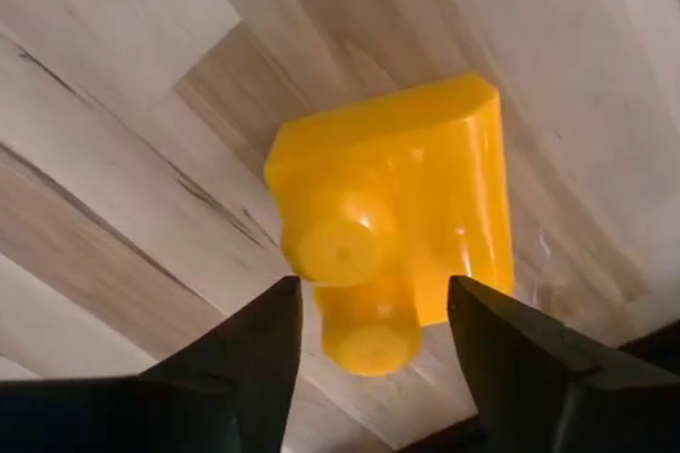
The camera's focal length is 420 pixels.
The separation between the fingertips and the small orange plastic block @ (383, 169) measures 31 mm.
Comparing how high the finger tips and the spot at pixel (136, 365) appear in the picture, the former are higher.
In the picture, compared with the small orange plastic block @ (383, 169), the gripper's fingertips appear lower.
